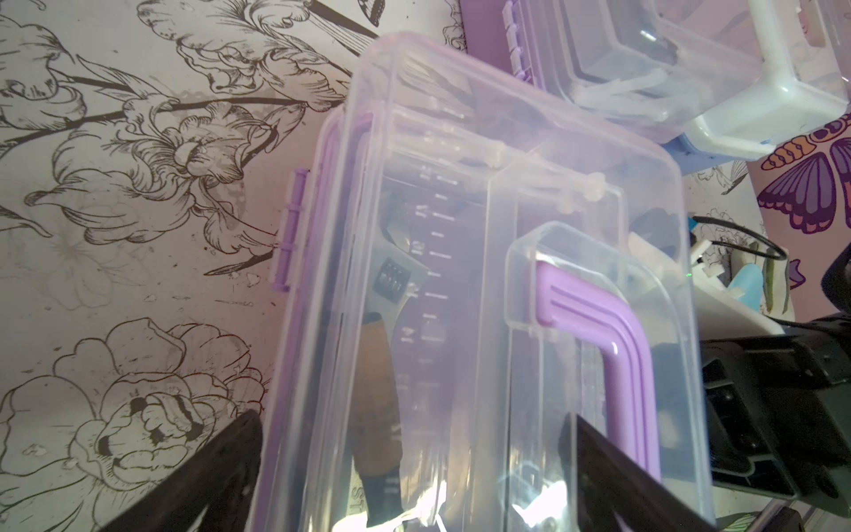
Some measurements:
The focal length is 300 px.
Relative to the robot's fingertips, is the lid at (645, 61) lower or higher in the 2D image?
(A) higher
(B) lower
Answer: A
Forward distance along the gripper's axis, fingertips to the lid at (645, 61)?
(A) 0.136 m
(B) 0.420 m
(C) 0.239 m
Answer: A
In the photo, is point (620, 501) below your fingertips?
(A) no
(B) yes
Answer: B
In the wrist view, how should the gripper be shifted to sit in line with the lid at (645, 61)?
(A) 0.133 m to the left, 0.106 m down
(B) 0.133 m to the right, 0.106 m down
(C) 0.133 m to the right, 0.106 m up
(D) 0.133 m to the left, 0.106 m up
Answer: C
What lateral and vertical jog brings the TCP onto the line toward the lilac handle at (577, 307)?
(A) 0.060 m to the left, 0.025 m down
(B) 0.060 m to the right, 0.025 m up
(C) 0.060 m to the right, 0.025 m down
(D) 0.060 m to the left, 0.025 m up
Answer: B
